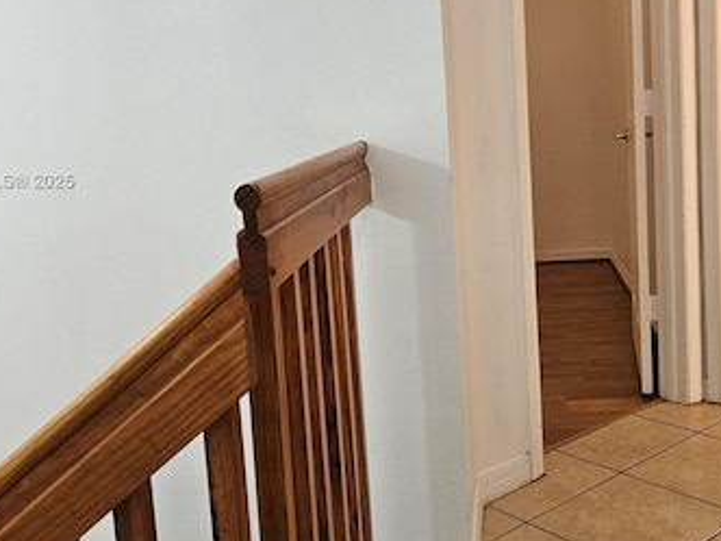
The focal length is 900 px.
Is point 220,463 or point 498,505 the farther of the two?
point 498,505

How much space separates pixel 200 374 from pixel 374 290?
3.01ft

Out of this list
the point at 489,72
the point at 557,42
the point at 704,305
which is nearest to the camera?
the point at 489,72

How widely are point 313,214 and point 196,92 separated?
0.78 m

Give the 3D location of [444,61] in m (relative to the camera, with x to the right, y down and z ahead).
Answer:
(0.19, -0.48, 2.03)

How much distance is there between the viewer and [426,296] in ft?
6.96

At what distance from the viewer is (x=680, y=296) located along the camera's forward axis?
318cm

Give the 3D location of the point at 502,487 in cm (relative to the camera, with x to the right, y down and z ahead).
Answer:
(44, 66, 278)

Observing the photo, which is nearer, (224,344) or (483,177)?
(224,344)

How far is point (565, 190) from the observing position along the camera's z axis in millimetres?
5919

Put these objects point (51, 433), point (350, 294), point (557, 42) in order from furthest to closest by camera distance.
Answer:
point (557, 42) → point (350, 294) → point (51, 433)

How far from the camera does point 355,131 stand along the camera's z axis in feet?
6.84

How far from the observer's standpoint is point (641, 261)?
11.0ft

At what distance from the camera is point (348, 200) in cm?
185

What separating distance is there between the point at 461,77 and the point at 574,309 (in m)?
2.62

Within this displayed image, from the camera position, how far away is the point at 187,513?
2.36 m

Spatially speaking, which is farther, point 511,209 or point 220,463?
point 511,209

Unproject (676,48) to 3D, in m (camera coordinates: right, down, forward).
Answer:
(1.10, -0.77, 2.98)

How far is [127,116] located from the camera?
7.24 feet

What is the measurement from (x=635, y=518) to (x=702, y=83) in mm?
1485

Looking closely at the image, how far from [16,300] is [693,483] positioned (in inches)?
77.1

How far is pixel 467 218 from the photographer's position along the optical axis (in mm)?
2514

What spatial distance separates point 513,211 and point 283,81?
0.87 metres
